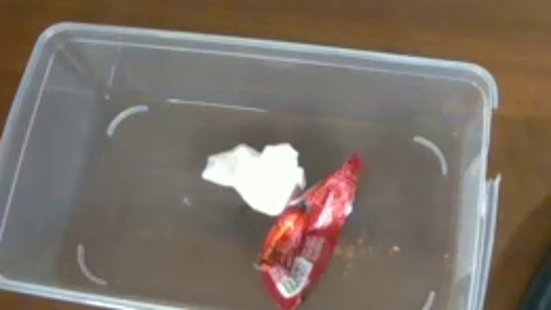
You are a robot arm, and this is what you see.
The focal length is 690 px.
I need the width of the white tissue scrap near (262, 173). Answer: 5.8cm
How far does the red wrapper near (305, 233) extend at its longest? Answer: 11.3cm
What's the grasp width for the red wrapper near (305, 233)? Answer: 4.6cm
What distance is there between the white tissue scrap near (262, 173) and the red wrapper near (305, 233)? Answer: 5.3cm
